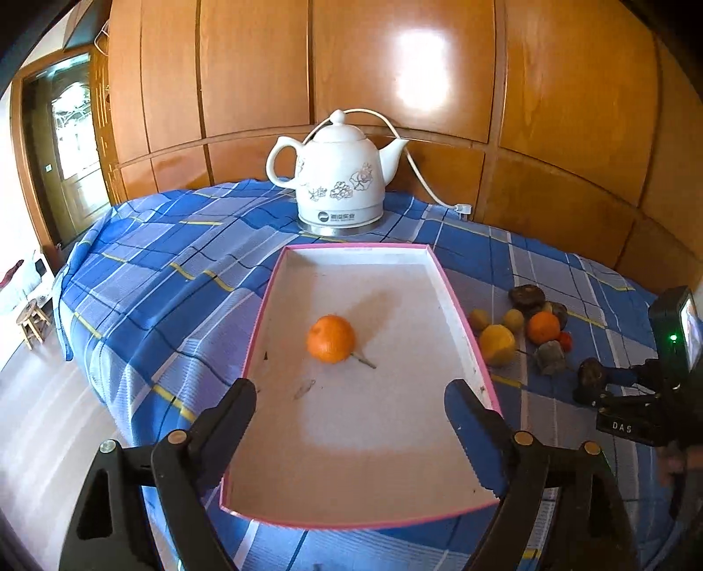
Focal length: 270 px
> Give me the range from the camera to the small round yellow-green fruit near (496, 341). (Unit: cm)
About 23.1 cm.
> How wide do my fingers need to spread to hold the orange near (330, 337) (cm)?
About 4.0 cm.
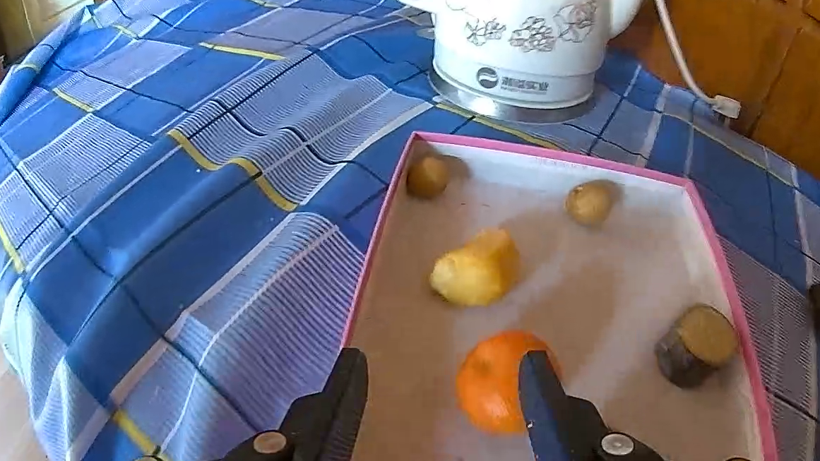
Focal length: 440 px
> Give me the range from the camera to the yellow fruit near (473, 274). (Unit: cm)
About 19.9 cm.
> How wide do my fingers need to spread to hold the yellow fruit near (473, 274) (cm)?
About 3.1 cm.
